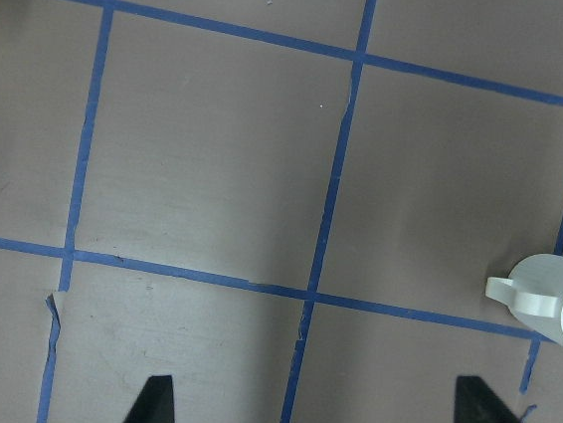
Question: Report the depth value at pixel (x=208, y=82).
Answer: 44.4 cm

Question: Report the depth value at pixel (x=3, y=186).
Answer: 43.9 cm

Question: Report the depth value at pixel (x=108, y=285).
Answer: 45.2 cm

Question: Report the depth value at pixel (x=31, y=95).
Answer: 43.5 cm

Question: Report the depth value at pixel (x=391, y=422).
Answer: 47.7 cm

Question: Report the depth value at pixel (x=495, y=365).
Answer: 48.0 cm

